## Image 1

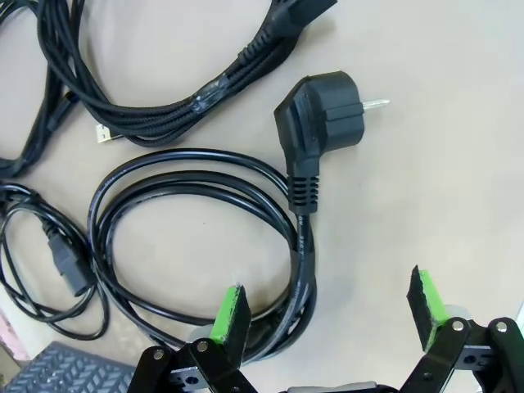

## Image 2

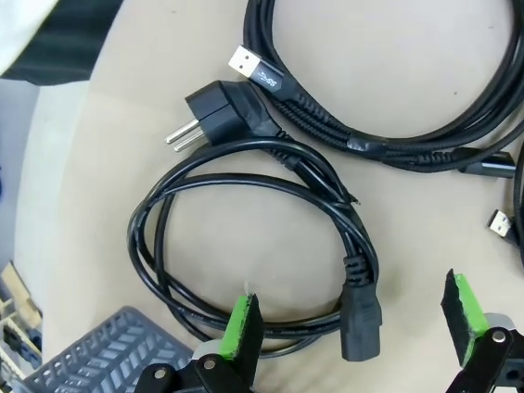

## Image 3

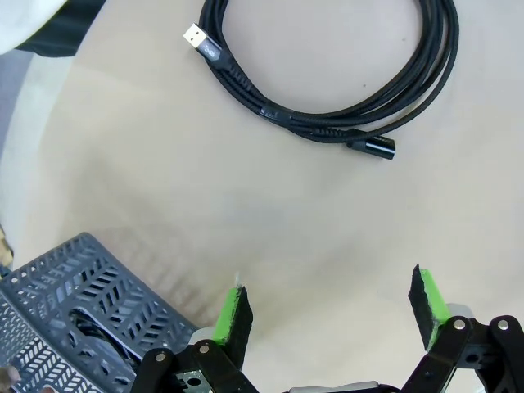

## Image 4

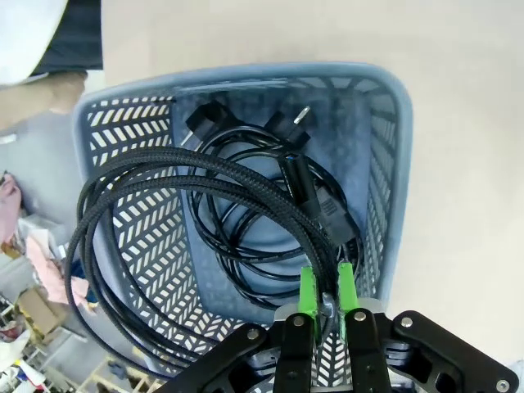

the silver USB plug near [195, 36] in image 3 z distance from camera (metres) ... 0.170
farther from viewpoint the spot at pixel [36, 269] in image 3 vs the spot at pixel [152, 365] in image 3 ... spot at pixel [36, 269] in image 3
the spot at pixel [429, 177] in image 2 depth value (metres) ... 0.171
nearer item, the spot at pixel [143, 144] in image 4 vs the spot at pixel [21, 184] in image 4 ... spot at pixel [143, 144] in image 4
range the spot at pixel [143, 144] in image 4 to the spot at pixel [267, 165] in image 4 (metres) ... 0.121
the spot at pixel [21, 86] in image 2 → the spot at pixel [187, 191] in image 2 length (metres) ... 1.964
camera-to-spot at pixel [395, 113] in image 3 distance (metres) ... 0.184
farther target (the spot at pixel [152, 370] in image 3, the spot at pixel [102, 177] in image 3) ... spot at pixel [102, 177] in image 3
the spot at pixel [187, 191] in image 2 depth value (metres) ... 0.218
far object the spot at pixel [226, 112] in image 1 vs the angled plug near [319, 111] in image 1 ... spot at pixel [226, 112] in image 1
